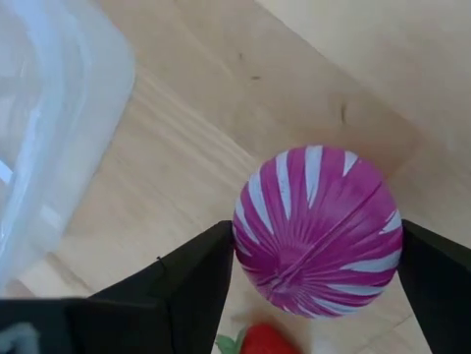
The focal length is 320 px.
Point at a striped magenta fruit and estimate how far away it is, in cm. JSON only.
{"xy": [318, 230], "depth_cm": 8.7}
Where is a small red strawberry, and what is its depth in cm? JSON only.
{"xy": [262, 339], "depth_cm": 14.4}
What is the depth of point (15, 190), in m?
0.191
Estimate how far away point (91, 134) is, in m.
0.157
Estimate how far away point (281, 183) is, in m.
0.093
